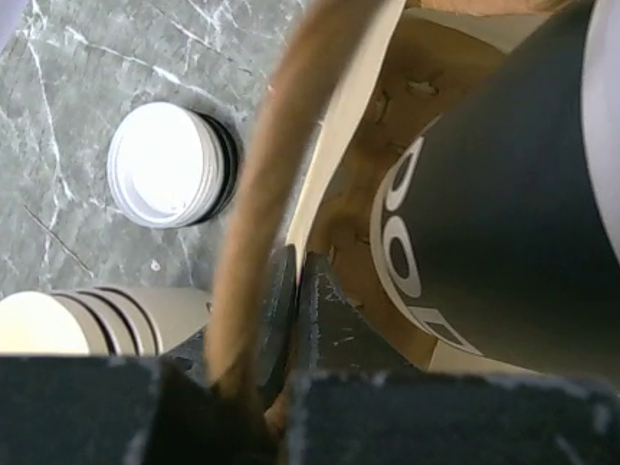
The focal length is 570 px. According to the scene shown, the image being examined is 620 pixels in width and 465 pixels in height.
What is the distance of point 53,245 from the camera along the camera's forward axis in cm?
52.6

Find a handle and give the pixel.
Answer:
(301, 91)

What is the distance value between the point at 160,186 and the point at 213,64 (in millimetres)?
116

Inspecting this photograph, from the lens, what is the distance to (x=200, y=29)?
0.471 meters

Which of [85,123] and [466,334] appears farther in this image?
[85,123]

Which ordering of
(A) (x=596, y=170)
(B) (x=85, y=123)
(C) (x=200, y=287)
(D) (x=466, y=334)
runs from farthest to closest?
1. (B) (x=85, y=123)
2. (C) (x=200, y=287)
3. (D) (x=466, y=334)
4. (A) (x=596, y=170)

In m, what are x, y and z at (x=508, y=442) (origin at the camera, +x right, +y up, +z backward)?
(0.011, -0.012, -0.032)

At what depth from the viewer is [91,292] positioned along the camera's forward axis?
34.3 cm

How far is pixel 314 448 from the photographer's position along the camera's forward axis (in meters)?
0.032

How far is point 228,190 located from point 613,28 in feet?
1.270

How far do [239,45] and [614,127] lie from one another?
432mm

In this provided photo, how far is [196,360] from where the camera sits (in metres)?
0.078

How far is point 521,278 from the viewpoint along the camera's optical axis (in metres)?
0.093

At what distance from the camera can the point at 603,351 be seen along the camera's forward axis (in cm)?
8.4

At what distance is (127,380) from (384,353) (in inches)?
2.12

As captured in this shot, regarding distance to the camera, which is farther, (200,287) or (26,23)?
(26,23)

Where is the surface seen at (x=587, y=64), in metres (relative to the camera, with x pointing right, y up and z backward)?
(0.035, 0.021, -0.069)

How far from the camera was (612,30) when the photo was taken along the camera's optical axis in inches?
2.47
